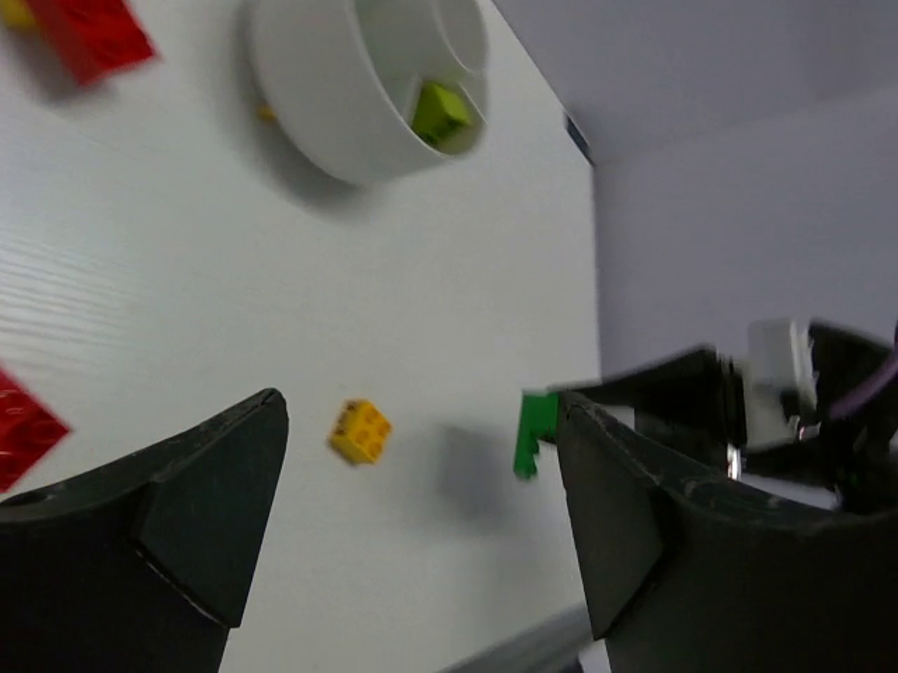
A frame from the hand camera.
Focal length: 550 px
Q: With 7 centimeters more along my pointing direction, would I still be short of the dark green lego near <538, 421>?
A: Yes.
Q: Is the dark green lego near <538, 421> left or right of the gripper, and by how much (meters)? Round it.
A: 0.08 meters right.
